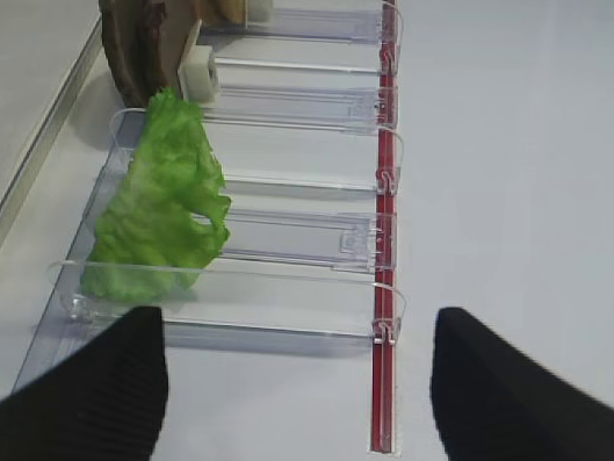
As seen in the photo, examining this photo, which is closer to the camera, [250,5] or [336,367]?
[336,367]

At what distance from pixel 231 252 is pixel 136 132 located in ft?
0.406

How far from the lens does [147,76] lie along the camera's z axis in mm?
351

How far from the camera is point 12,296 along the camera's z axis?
316 mm

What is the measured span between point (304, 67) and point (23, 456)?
1.323 feet

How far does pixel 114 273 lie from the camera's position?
0.985ft

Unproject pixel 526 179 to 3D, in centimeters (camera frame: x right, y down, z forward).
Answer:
(14.3, -3.3, 37.2)

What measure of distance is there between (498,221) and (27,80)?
34.8cm

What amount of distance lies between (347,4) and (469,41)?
0.356 ft

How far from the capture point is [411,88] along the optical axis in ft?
1.385

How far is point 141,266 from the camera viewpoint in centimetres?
29.5

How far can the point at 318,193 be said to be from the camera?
0.362 meters

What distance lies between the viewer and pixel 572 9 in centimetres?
48.4

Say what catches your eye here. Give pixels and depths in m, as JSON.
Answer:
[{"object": "red strip", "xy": [387, 246], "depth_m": 0.338}]

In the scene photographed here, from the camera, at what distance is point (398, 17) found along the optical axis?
0.473 meters

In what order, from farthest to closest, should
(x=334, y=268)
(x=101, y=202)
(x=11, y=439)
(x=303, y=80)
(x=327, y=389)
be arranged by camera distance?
(x=303, y=80)
(x=101, y=202)
(x=334, y=268)
(x=327, y=389)
(x=11, y=439)

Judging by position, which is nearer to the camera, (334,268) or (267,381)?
(267,381)

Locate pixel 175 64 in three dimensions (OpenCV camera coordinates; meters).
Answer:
(-0.085, -0.107, 0.364)
